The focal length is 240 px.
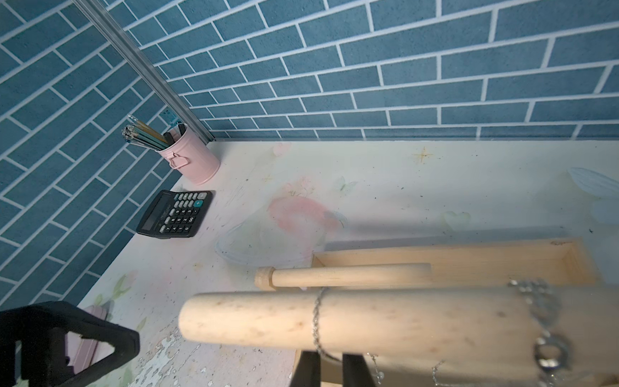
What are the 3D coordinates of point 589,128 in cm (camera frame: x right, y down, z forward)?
(41.0, -8.9, 32.8)

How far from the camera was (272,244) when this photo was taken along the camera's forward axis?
0.439 m

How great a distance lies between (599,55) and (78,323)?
1.864ft

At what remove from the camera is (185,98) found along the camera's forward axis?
0.736m

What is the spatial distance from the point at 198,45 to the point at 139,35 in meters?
0.183

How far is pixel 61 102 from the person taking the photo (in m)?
0.576

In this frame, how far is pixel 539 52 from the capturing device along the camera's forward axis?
29.5 centimetres

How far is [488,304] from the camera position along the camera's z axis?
0.199ft

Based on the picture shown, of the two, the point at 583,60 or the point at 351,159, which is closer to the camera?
the point at 583,60

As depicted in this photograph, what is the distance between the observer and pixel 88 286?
0.637 m

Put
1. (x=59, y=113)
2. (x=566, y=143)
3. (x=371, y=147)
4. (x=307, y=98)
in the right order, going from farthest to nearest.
(x=59, y=113) → (x=307, y=98) → (x=371, y=147) → (x=566, y=143)

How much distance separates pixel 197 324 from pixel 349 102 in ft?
1.536

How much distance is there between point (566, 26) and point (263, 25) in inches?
16.93

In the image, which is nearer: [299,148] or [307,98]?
[307,98]

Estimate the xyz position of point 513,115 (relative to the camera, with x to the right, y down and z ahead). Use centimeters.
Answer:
(32.2, -11.4, 36.3)

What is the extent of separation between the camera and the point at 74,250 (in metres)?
0.610

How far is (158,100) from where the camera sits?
2.393ft

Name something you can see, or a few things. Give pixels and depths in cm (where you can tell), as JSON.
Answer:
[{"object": "thin silver chain necklace", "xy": [316, 318]}, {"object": "round wooden bar", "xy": [405, 324], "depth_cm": 6.6}]
